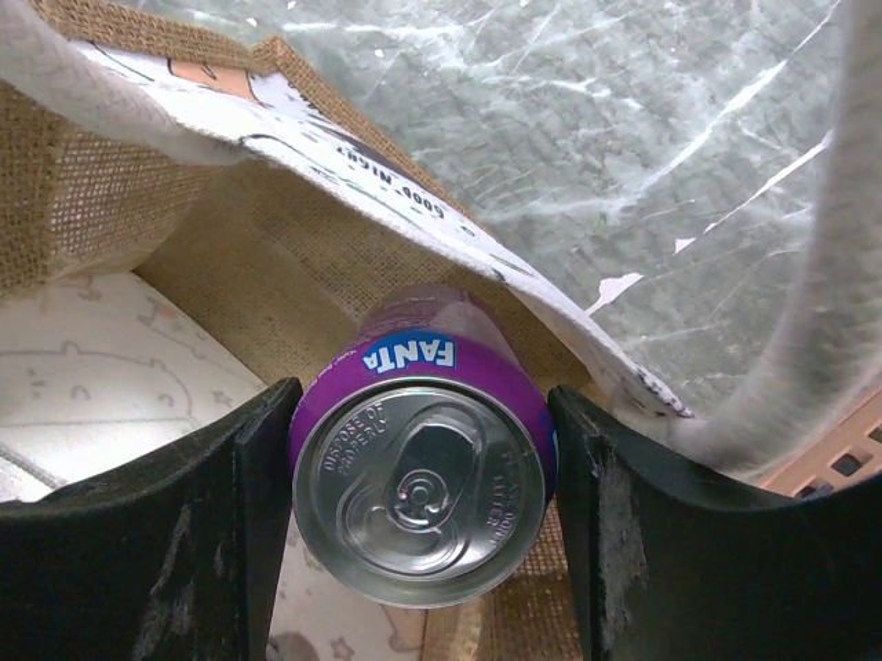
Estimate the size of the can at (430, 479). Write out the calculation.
Real size ≈ 6.1 cm
Edge pixels: (345, 348), (498, 583)
Size in pixels = √((498 - 345)² + (583 - 348)²) = 280 px
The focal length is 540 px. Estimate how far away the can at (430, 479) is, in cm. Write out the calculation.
Depth = focal length × real size / size in pixels = 540 × 6.1 / 280 = 11.8 cm
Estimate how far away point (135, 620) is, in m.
0.066
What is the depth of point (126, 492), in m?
0.073
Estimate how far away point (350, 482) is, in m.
0.114
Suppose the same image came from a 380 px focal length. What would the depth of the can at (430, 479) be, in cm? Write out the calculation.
Depth = focal length × real size / size in pixels = 380 × 6.1 / 280 = 8.3 cm
